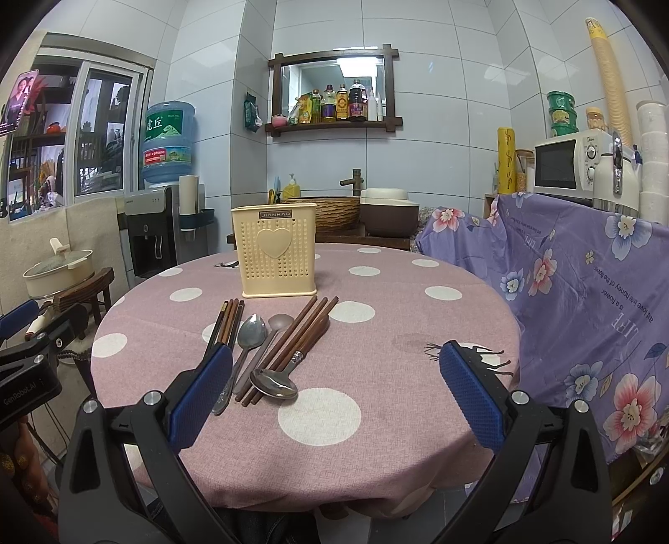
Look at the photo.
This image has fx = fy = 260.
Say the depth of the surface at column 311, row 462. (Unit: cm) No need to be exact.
approx. 15 centimeters
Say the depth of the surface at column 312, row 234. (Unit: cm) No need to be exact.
approx. 42 centimeters
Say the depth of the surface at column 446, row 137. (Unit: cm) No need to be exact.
approx. 120 centimeters
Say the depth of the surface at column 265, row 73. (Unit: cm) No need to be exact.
approx. 119 centimeters
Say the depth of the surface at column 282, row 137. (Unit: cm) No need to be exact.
approx. 136 centimeters
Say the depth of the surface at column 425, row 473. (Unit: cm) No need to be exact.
approx. 14 centimeters
